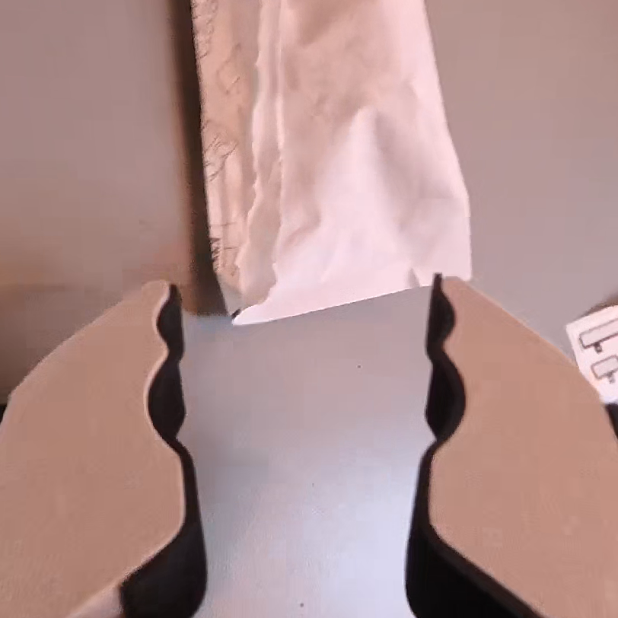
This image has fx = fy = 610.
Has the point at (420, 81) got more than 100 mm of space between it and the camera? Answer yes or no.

Yes

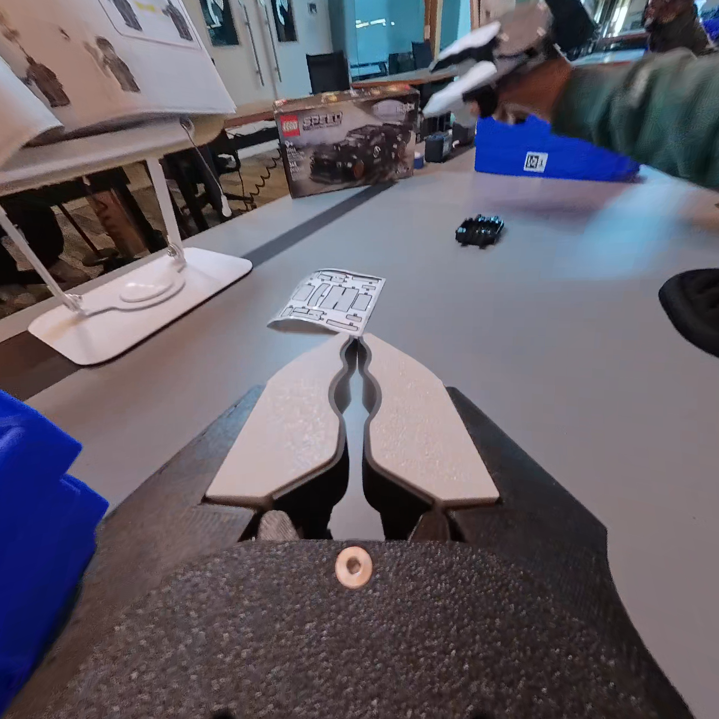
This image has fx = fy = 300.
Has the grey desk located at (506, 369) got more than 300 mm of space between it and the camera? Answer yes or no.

No

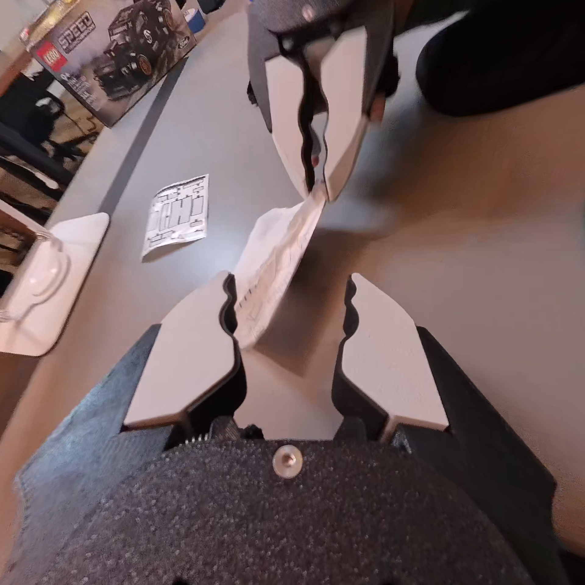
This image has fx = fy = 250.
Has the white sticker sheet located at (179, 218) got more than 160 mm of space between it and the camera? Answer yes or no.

Yes

